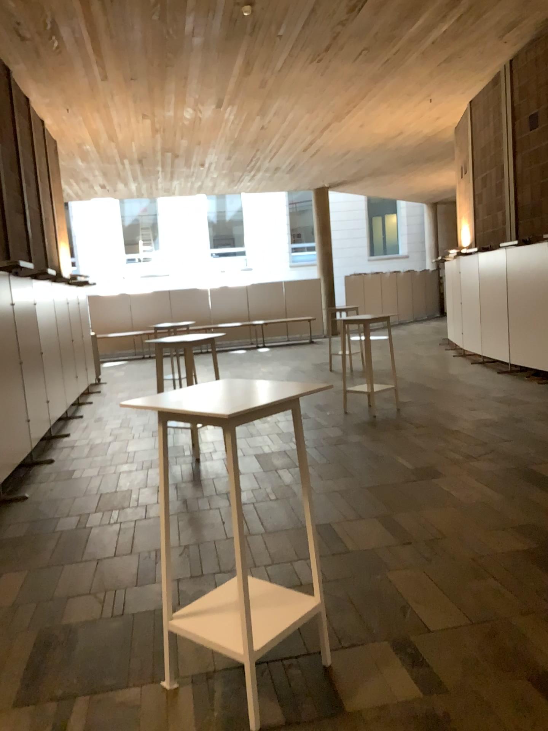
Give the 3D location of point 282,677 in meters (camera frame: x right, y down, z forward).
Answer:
(0.04, 1.29, 2.47)

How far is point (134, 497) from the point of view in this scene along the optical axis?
15.7 ft

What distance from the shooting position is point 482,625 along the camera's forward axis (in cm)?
273

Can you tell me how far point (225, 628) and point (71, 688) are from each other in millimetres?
751

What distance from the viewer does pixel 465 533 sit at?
3.68 meters

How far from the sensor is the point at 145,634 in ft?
9.43

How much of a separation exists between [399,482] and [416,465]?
0.39 metres

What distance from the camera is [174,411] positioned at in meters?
2.13

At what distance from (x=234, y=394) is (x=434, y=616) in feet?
4.93

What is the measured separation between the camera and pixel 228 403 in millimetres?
2156

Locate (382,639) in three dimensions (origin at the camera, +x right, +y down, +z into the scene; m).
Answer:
(0.48, 1.23, 2.67)

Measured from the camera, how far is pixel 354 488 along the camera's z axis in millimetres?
4586

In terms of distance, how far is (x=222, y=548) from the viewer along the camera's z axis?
3770 mm

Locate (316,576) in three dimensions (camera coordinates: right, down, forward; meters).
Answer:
(0.21, 1.03, 2.87)

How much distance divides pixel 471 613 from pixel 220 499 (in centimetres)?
228

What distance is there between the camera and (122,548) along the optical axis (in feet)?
12.7
